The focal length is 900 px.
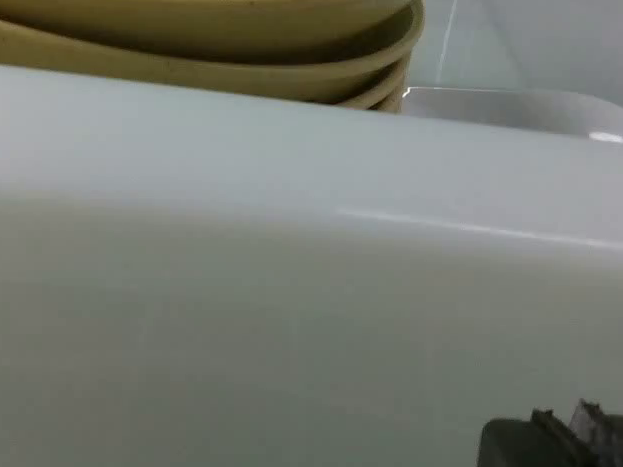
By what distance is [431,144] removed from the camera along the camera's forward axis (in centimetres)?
13.3

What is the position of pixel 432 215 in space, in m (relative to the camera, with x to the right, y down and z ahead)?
(0.016, -0.002, 0.123)

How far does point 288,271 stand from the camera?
126 mm

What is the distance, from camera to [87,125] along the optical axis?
0.122 m

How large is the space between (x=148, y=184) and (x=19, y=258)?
0.023 m

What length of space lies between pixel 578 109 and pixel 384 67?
5.55 inches

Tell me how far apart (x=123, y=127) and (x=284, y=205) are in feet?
0.083

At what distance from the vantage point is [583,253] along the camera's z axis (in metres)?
0.128

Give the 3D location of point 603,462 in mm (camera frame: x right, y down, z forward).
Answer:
(33, 26, 106)

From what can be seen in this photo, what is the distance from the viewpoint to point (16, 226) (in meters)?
0.118

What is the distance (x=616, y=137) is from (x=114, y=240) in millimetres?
256

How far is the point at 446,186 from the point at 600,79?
0.312 meters

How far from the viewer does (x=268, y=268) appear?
0.413ft

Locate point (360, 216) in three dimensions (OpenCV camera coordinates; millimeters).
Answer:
(6, -2, 120)

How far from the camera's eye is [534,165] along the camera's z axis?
135mm

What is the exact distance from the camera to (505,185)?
0.429 ft

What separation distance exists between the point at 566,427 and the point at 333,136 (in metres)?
0.049

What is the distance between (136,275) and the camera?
127 mm
